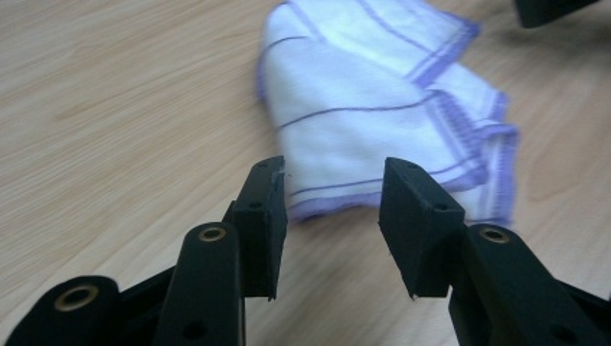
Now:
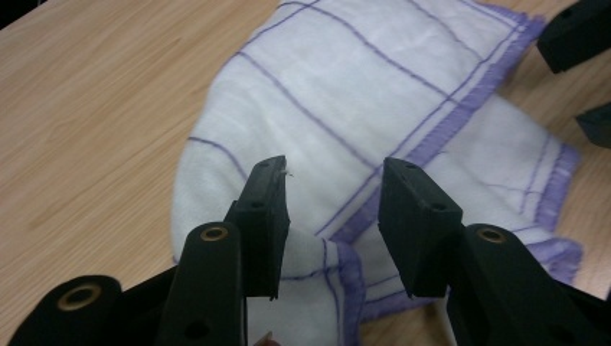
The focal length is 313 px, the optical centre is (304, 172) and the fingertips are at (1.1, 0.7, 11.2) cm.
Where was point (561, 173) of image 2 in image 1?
[501, 106]
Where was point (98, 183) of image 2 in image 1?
[127, 92]
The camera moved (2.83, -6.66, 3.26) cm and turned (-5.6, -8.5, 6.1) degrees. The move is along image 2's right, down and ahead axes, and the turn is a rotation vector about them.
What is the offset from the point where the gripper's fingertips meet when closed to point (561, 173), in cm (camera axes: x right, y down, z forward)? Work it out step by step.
In image 1: (501, 106)
Lens distortion: small
With the camera's turn undone = (501, 106) rotated by (5.6, 8.5, -6.1) degrees = (569, 37)
Disparity in y = 37 - 173 = -136 px
Pixels from centre = 37 - 172 = -135 px
Depth = (focal length * move down - pixels from centre * move ahead) / disparity = (313 * (-6.66) - (-135) * 3.26) / (-136) = (-2084.58 - (-440.1)) / (-136) = -1644.48 / (-136) = 12.1 cm
Right of the camera ~ 10.1 cm
Down from the camera ~ 0.0 cm
From the fingertips = (right, down, depth) - fingertips = (10.1, 0.0, 12.1) - (1.1, 0.7, 11.2) = (9.0, -0.7, 0.9) cm
Would closing now pinch that exact spot? no
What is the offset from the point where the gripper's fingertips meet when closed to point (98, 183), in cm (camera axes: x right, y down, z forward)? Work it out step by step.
In image 1: (127, 92)
Lens distortion: small
With the camera's turn undone = (127, 92) rotated by (5.6, 8.5, -6.1) degrees = (172, 82)
Disparity in y = 82 - 183 = -101 px
Pixels from centre = 82 - 172 = -90 px
Depth = (focal length * move down - pixels from centre * move ahead) / disparity = (313 * (-6.66) - (-90) * 3.26) / (-101) = (-2084.58 - (-293.4)) / (-101) = -1791.18 / (-101) = 17.7 cm
Right of the camera = (x - centre x) * depth / focal length = (98 - 304) * 17.7 / 313 = -11.6 cm
Down from the camera = (y - centre y) * depth / focal length = (183 - 172) * 17.7 / 313 = 0.6 cm
From the fingertips = (right, down, depth) - fingertips = (-11.6, 0.6, 17.7) - (1.1, 0.7, 11.2) = (-12.7, -0.1, 6.5) cm
Would closing now pinch that exact spot? no
